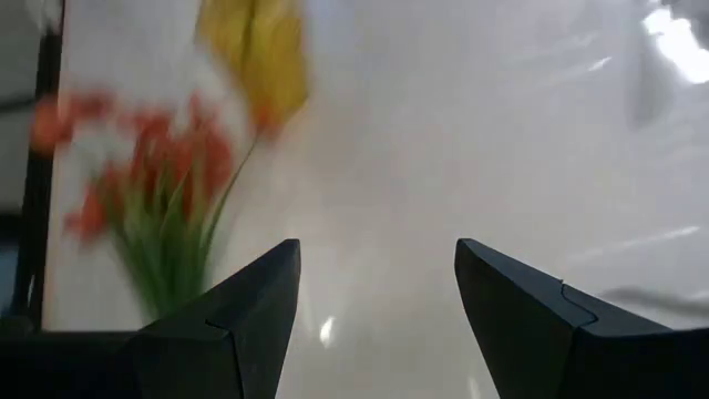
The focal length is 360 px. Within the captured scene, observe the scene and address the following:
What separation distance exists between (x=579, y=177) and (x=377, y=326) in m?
0.185

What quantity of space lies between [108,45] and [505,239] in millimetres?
397

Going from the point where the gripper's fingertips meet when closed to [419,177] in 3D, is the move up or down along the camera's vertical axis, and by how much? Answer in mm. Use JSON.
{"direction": "up", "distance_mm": 33}

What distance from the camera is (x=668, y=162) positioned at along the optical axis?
26.9cm

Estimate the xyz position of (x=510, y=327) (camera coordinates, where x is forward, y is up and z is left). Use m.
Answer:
(0.081, -0.029, -0.035)

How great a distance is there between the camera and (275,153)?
289mm

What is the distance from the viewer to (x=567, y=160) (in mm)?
274

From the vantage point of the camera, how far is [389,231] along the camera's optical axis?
0.259 metres

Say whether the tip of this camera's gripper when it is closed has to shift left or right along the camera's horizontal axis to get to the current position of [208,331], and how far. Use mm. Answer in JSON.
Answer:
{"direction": "left", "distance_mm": 34}

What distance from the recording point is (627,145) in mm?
277

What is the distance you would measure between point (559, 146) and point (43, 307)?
38.9 cm

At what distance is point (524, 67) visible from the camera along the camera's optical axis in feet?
1.025

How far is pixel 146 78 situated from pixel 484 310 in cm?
35.1

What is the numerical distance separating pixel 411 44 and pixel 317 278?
224 mm

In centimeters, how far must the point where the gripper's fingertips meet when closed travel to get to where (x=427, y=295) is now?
14.4

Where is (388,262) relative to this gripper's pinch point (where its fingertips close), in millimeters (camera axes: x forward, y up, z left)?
(141, -27, -13)

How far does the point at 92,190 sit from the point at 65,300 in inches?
3.30

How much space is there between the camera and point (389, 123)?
295 millimetres

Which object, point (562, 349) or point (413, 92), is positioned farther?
point (413, 92)

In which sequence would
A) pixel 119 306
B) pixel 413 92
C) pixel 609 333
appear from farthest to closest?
pixel 413 92
pixel 119 306
pixel 609 333

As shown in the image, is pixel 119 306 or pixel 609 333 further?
pixel 119 306

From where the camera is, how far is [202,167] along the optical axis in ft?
0.923

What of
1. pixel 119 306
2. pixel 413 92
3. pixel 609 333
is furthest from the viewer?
pixel 413 92

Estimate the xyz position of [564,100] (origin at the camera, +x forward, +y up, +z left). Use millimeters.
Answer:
(296, 79, -174)

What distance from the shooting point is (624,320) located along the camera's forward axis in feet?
0.203

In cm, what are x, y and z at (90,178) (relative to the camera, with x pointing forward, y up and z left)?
(28.4, 1.4, 20.8)
